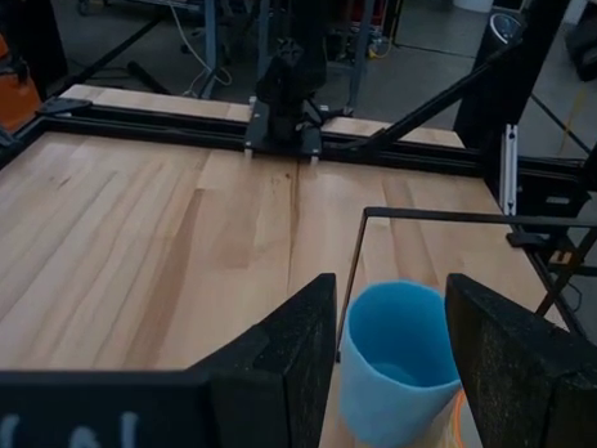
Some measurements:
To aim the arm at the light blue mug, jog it 2 cm right and 18 cm down.
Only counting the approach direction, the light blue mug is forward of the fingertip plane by 20 cm.
